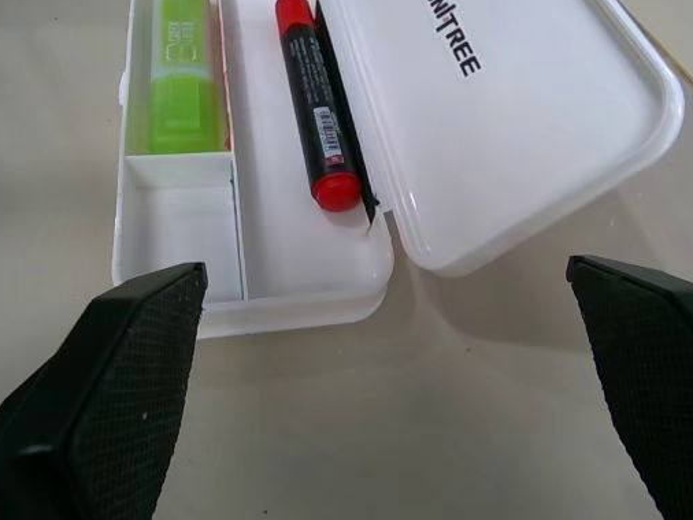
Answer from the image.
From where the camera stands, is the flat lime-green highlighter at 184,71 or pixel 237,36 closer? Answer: flat lime-green highlighter at 184,71
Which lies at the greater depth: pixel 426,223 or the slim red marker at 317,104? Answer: slim red marker at 317,104
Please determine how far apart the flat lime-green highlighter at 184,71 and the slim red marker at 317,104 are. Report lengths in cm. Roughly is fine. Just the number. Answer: 5
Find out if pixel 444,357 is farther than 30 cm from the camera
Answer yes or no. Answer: no
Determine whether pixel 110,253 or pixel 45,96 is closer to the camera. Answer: pixel 110,253
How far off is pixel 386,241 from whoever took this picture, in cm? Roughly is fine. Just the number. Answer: 17
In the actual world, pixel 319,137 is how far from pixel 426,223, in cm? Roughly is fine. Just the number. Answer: 5
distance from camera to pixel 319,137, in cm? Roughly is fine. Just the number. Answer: 19
